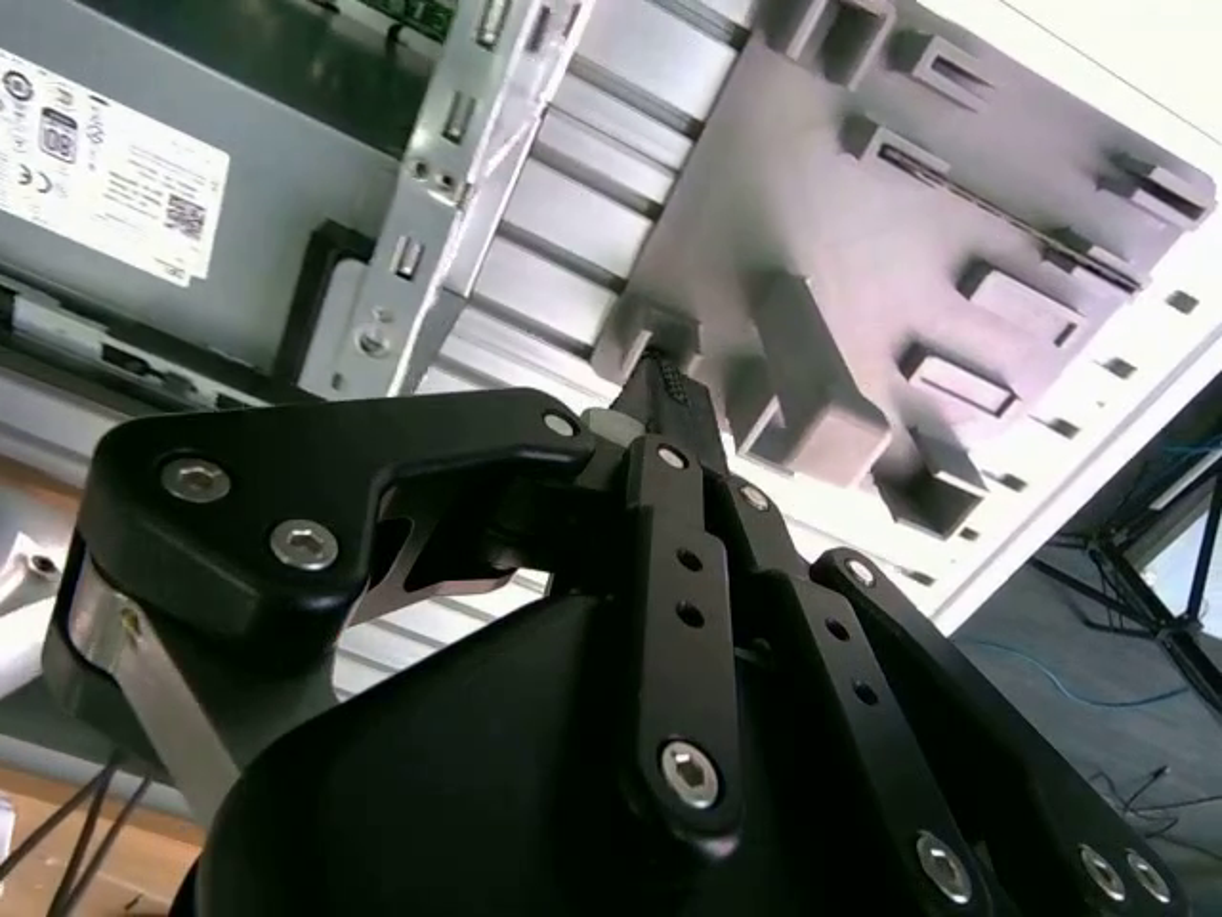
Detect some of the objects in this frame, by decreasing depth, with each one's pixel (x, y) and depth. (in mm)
- black metal stand: [1135, 600], 1192 mm
- gray plastic bracket: [948, 490], 397 mm
- gray plastic bracket: [944, 379], 371 mm
- gray plastic bracket: [636, 325], 369 mm
- gray plastic bracket: [1035, 316], 353 mm
- gray plastic bracket: [1095, 268], 327 mm
- gray plastic bracket: [1171, 199], 316 mm
- gray plastic bracket: [863, 138], 313 mm
- gray plastic bracket: [930, 60], 287 mm
- gray plastic bracket: [797, 407], 268 mm

